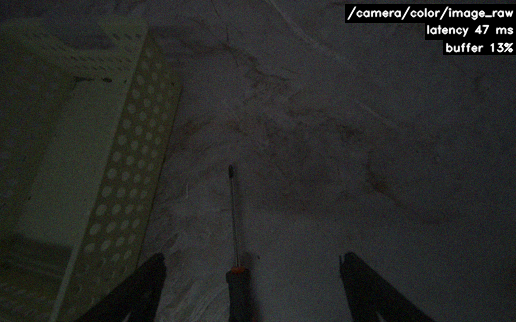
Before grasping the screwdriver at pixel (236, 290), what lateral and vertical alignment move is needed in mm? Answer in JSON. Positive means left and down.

{"left_mm": 18, "down_mm": 92}

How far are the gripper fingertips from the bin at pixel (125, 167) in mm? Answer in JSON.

{"estimate_mm": 154}

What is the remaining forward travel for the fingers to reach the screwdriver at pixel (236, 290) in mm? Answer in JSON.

{"estimate_mm": 39}

